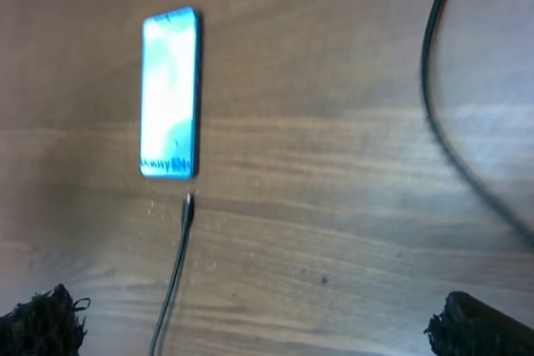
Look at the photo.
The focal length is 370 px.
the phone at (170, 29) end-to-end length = 159 mm
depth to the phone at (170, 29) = 352 mm
